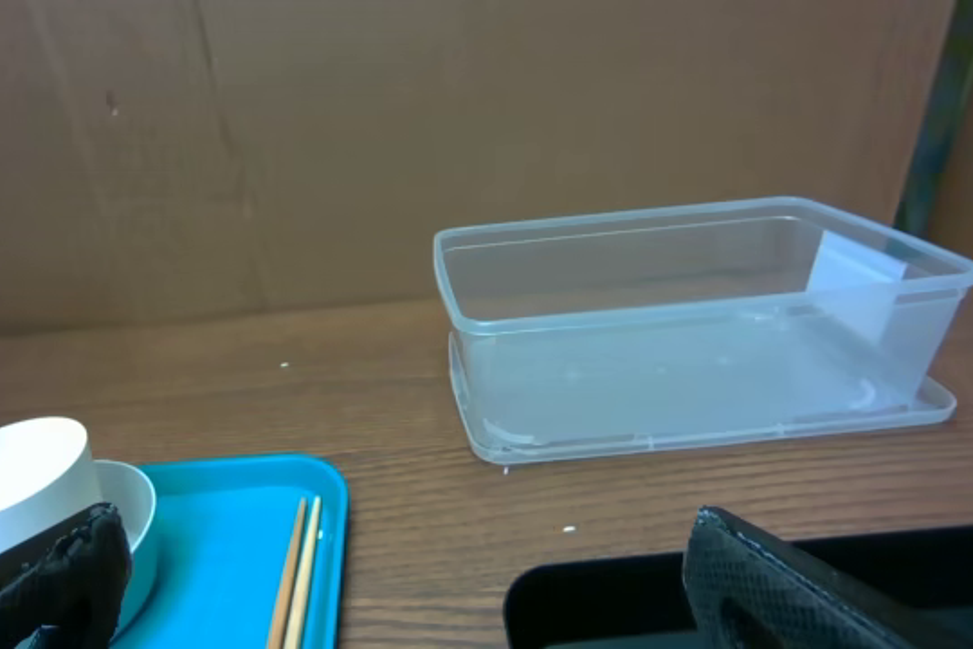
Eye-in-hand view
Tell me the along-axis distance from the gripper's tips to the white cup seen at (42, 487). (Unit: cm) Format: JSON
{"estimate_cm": 13.2}

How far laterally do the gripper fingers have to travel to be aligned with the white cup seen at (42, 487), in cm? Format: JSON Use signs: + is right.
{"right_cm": -16.2}

